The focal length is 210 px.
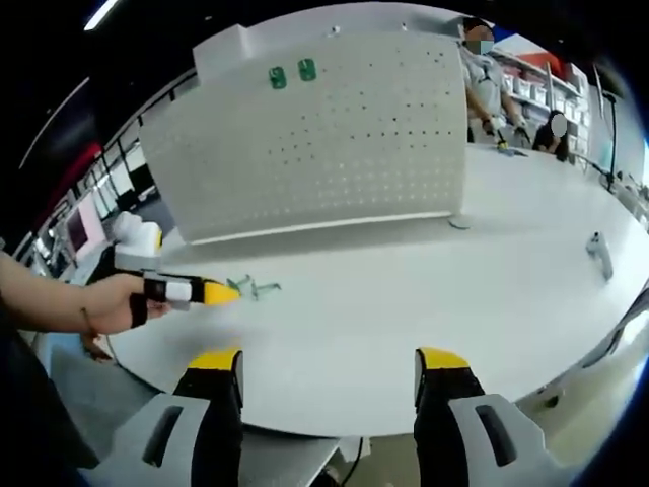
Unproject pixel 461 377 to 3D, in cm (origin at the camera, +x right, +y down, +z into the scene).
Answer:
(5.5, 5.2, 6.5)

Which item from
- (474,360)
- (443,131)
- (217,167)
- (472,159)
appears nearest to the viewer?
(474,360)

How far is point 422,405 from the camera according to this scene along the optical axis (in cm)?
6.6

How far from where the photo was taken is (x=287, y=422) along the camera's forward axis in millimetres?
171

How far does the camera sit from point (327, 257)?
1.227 feet

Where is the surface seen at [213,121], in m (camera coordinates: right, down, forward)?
(-0.224, -0.253, 0.317)

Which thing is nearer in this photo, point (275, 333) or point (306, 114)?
point (275, 333)

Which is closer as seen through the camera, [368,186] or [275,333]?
[275,333]

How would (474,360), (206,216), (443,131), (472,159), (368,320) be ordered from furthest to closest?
(472,159) > (206,216) > (443,131) > (368,320) > (474,360)

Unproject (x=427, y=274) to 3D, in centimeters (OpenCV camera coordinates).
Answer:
(14.8, 3.4, 29.7)

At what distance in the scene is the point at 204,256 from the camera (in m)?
0.465

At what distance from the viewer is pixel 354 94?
28.4cm

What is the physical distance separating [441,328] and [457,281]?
0.282 feet

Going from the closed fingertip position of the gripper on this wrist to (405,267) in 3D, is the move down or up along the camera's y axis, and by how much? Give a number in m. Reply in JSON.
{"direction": "up", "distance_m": 0.031}

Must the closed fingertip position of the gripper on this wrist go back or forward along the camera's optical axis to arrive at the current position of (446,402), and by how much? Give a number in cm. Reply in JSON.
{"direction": "back", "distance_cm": 7.5}

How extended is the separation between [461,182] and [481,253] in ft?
0.498

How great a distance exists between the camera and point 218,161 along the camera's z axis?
1.226 feet

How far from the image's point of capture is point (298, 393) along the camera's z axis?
19.9 cm

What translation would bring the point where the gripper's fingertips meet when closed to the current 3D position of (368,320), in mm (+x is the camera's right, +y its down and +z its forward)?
(39, 32, 133)

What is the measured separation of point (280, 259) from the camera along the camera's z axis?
396mm

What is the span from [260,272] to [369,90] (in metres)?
0.371

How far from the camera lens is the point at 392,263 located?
0.331 meters

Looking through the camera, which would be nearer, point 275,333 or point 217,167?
point 275,333

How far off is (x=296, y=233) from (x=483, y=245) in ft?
1.227

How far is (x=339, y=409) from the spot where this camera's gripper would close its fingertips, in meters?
0.118

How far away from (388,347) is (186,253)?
0.552 m

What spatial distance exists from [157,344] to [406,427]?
40.4 centimetres
